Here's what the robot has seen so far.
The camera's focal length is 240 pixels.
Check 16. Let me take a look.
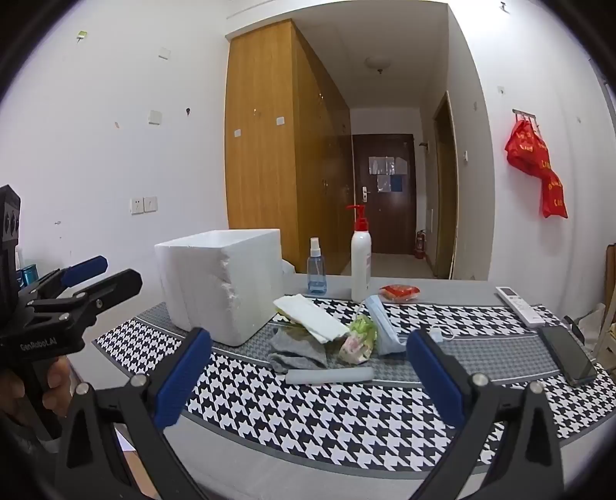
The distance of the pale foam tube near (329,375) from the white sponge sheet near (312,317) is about 9.6 cm.
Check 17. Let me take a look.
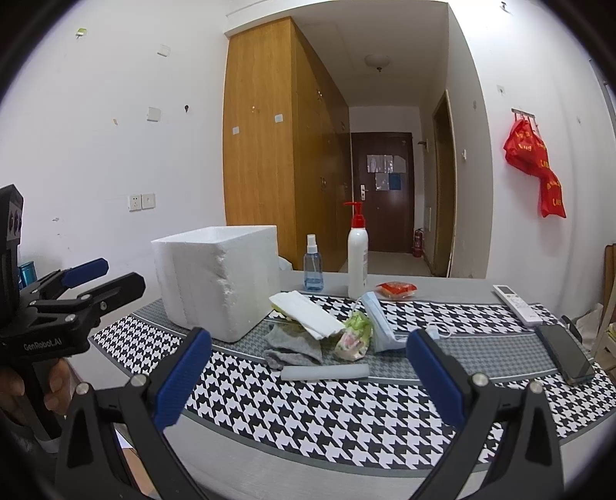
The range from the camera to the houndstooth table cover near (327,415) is 20.7 cm.
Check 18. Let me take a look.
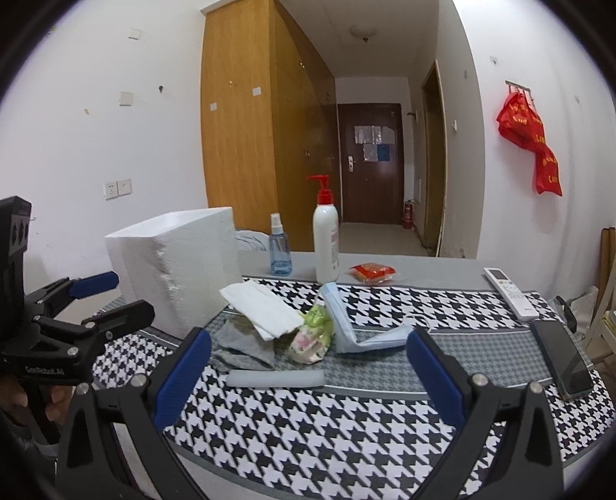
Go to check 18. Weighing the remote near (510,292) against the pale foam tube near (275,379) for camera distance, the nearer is the pale foam tube.
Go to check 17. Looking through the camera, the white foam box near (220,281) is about 31.6 cm away.
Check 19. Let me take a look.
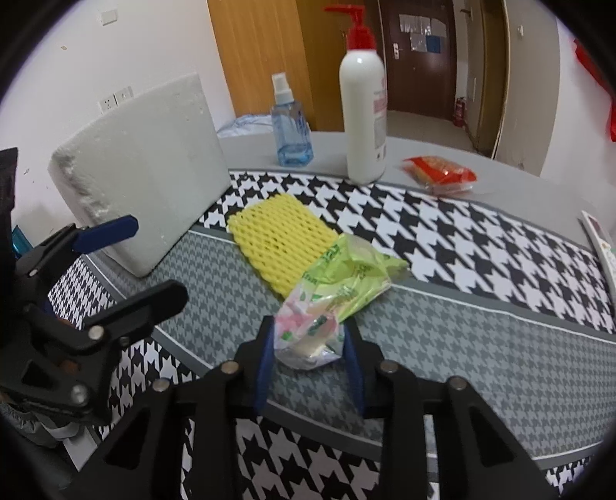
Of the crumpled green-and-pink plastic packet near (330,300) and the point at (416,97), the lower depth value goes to the crumpled green-and-pink plastic packet near (330,300).
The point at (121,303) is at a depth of 7.6 cm.
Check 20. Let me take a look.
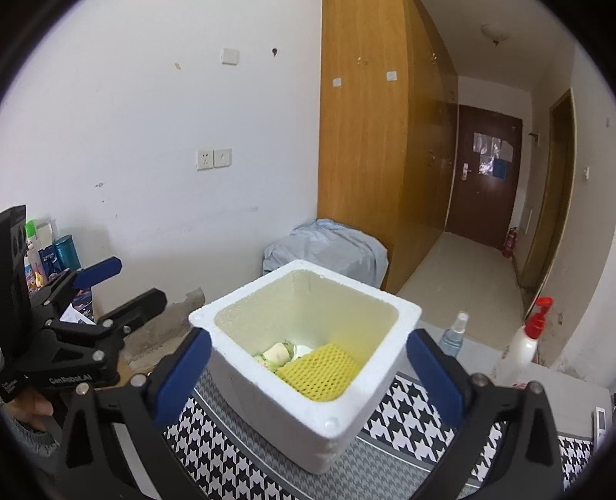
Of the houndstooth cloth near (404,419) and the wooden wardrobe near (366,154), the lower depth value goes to the houndstooth cloth.
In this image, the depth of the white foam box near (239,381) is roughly 16.7 cm.
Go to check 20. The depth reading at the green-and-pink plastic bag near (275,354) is 29.4 cm.
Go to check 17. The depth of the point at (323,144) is 210.7 cm.
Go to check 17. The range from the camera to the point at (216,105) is 142.3 cm.
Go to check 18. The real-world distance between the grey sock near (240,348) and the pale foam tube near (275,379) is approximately 6.1 cm.
